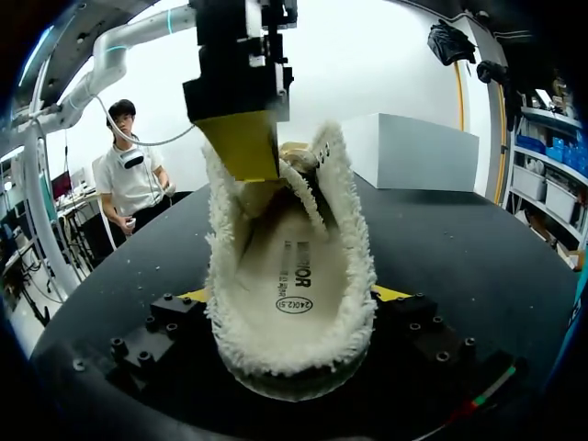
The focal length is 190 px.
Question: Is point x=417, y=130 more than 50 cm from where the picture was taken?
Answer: No.

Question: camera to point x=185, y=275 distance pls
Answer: About 13.9 cm.

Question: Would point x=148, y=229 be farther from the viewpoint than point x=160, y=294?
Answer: Yes.

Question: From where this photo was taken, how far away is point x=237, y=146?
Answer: About 6.7 cm.

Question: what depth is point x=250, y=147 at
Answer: About 6.8 cm.

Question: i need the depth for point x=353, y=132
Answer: About 43.9 cm.

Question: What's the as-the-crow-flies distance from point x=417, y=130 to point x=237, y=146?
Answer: About 35.1 cm.

